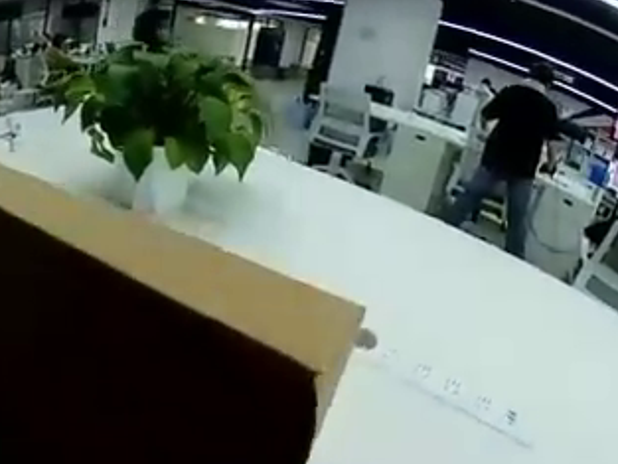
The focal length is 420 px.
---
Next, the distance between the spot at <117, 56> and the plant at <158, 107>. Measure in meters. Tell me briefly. Approximately 0.13 m.
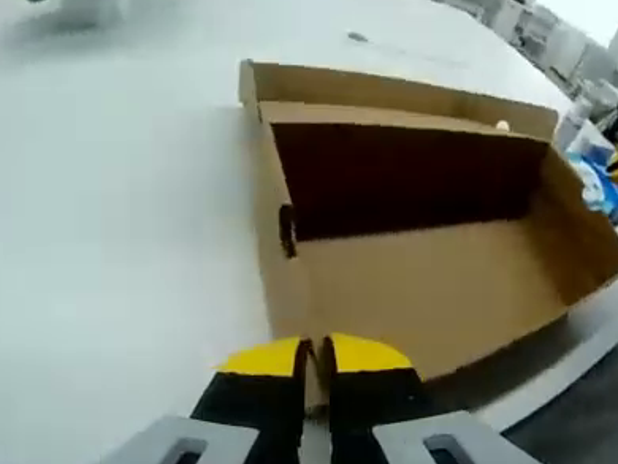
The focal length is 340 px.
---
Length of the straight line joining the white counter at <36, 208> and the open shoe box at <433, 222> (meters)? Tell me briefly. About 0.35 m.
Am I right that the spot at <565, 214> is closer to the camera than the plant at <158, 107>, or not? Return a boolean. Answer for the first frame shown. false
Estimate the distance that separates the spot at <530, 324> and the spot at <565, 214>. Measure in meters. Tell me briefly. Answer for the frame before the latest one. Roughly 2.37 m.
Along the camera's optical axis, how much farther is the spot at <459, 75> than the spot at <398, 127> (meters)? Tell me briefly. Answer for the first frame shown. Just about 2.54 m.
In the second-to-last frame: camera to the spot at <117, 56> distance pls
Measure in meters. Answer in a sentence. The depth is 0.59 m.
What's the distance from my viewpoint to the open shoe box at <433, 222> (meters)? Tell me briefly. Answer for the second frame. Roughly 0.29 m.
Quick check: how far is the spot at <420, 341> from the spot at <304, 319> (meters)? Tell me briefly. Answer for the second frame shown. 0.12 m or so.
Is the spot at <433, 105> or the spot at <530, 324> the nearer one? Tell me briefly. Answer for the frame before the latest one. The spot at <530, 324>.
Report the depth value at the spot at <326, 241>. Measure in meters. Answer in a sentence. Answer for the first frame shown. The spot at <326, 241> sits about 0.75 m away.
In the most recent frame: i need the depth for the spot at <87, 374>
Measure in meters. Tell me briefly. 0.16 m, roughly.
